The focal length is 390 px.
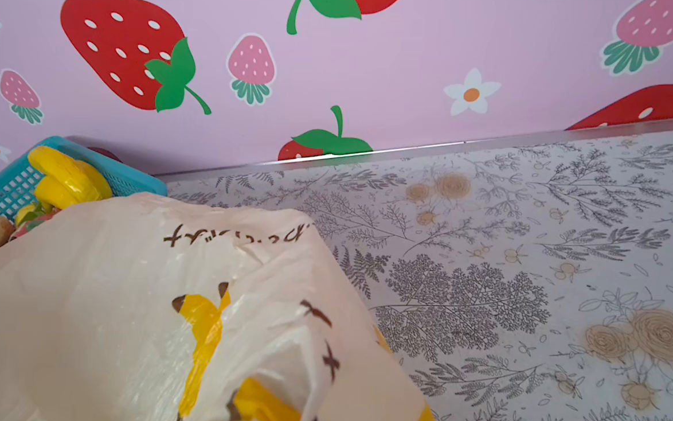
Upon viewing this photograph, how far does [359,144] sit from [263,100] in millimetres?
153

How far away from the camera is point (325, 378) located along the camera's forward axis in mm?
87

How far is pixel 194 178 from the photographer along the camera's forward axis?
0.607 m

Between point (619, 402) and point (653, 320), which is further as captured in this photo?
point (653, 320)

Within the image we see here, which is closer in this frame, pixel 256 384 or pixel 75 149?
pixel 256 384

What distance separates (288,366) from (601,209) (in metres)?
0.447

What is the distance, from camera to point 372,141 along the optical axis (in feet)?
1.874

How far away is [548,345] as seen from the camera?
0.362m

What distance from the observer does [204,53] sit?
49.0cm

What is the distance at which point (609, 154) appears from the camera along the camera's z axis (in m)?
0.476

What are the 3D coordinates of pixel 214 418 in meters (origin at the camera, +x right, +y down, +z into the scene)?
(-0.026, 0.040, 0.080)

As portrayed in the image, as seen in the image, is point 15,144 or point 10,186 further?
point 15,144

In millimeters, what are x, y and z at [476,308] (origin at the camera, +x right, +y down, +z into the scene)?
(128, 85, 392)

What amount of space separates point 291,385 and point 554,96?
523 mm

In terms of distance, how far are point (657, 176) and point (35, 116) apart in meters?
0.860

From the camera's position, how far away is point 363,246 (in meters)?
0.461

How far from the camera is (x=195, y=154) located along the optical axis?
24.33 inches

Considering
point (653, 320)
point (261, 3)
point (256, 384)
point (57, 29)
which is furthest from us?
point (57, 29)

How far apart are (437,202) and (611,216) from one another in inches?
6.46

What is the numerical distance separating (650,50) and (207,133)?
55.9 cm

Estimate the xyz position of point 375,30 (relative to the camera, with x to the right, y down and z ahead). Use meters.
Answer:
(0.043, -0.200, 0.456)

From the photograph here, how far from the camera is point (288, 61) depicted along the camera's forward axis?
491mm

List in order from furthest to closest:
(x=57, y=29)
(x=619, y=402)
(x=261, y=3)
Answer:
1. (x=57, y=29)
2. (x=261, y=3)
3. (x=619, y=402)
